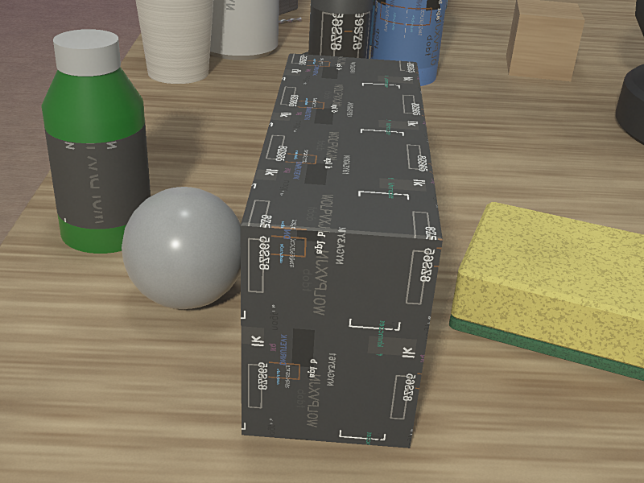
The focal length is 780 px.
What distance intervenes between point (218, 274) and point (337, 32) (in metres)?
0.304

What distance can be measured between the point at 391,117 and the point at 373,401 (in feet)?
0.395

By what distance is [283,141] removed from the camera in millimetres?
306

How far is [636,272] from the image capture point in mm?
355

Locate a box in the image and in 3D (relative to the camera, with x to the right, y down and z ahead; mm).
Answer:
[339,256], at (6, 5, 256)

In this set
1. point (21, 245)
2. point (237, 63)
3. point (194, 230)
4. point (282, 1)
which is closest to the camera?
point (194, 230)

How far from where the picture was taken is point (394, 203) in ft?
0.880

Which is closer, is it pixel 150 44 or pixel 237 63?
pixel 150 44

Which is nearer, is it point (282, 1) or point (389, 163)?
point (389, 163)

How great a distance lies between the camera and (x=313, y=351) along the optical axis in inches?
10.95

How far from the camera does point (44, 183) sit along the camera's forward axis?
0.467m

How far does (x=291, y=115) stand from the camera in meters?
0.329

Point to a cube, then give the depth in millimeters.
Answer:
(544, 39), 652 millimeters

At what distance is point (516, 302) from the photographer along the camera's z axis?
346mm

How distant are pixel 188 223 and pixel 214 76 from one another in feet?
1.059

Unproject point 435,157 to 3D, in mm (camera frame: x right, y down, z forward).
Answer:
(77, -57, 525)

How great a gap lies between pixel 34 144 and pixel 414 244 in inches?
74.94

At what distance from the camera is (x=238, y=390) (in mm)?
324

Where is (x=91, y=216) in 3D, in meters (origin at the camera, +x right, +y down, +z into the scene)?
(-0.117, -0.012, 0.394)
